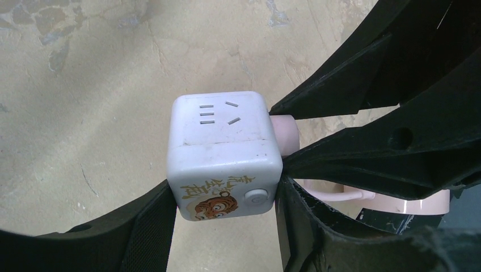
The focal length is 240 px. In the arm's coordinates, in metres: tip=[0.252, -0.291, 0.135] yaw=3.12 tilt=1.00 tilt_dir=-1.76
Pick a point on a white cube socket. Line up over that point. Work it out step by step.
White cube socket: pixel (224, 161)
Going straight down, the gripper lands at: (231, 178)
Gap right in the picture ~ -0.010 m
Gap up in the picture ~ 0.009 m
Picture right, in the arm's axes = (cos(yaw), sin(yaw)) = (cos(3.12), sin(3.12)) = (-1.000, 0.022)
Picture up, in the arm's axes = (-sin(yaw), cos(yaw)) = (-0.022, -1.000)
Move = gap right * picture right + gap up * picture up = -0.010 * (-1.000, 0.022) + 0.009 * (-0.022, -1.000) = (0.010, -0.009) m
Target = tip + move = (0.252, -0.291) + (0.010, -0.009) = (0.262, -0.300) m
Distance to move = sqrt(0.010**2 + (-0.009)**2) = 0.013 m
Lined up already (within 0.02 m)? 0.013 < 0.02, so yes
